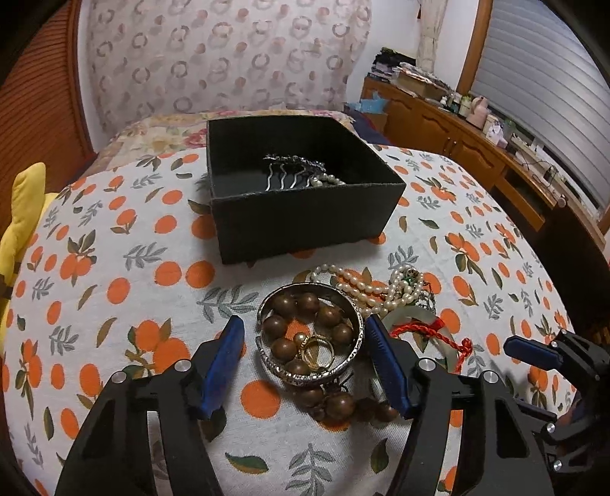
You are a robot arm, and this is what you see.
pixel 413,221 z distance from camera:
21.6 cm
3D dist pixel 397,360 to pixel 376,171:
14.5 cm
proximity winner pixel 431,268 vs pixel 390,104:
Pixel 431,268
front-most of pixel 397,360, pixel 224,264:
Pixel 397,360
